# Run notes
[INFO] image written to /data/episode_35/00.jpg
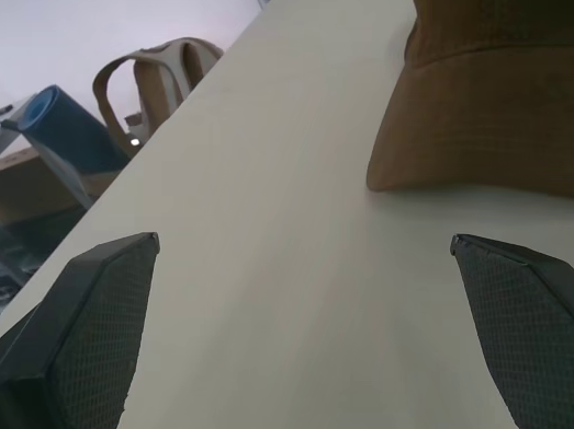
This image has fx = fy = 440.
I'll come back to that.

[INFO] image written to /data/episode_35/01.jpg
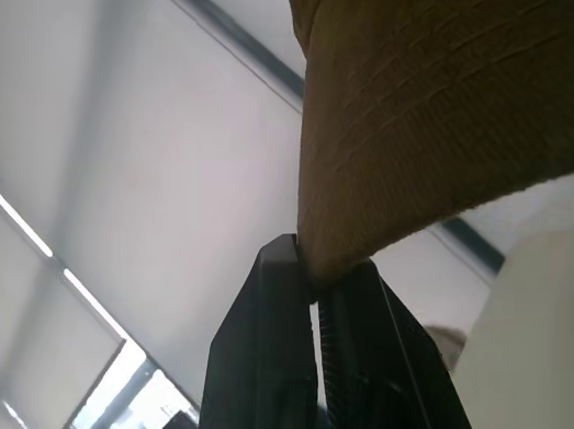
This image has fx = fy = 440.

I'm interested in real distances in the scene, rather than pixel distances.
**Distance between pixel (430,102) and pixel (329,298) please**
34 millimetres

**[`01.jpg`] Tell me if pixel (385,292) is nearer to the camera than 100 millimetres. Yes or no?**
yes

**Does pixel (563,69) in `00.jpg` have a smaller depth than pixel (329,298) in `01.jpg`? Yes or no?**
no

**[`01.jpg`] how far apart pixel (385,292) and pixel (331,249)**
11 millimetres

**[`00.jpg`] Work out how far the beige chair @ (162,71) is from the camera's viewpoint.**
1065 millimetres

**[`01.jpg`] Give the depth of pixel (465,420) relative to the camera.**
62 millimetres

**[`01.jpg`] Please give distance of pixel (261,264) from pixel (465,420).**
39 millimetres

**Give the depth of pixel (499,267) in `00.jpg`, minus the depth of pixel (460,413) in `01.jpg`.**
23 millimetres

